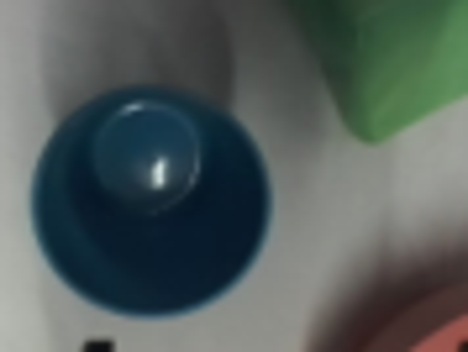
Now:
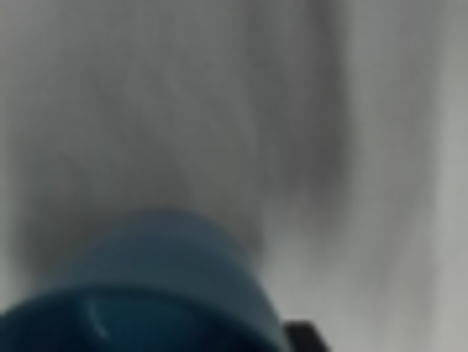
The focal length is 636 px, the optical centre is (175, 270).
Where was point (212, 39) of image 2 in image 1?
[85, 78]
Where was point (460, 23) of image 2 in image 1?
[253, 77]
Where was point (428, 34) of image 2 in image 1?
[232, 83]
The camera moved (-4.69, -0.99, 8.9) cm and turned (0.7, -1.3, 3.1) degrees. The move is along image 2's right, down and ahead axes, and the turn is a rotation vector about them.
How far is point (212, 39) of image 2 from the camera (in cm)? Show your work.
In image 1: (85, 78)
Lens distortion: small
Corrected for the turn = (85, 78) rotated by (-0.7, 1.3, -3.1) degrees = (90, 92)
Parallax in x = 90 - 212 = -122 px
Pixels from centre = 90 - 175 = -85 px
Depth = (focal length * move right - pixels from centre * move ahead) / parallax = (636 * (-4.69) - (-85) * 8.9) / (-122) = (-2982.84 - (-756.5)) / (-122) = -2226.34 / (-122) = 18.2 cm
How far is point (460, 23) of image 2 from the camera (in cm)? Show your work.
In image 1: (253, 77)
Lens distortion: small
Corrected for the turn = (253, 77) rotated by (-0.7, 1.3, -3.1) degrees = (257, 81)
Parallax in x = 257 - 460 = -203 px
Pixels from centre = 257 - 175 = 82 px
Depth = (focal length * move right - pixels from centre * move ahead) / parallax = (636 * (-4.69) - 82 * 8.9) / (-203) = (-2982.84 - 729.8) / (-203) = -3712.64 / (-203) = 18.3 cm
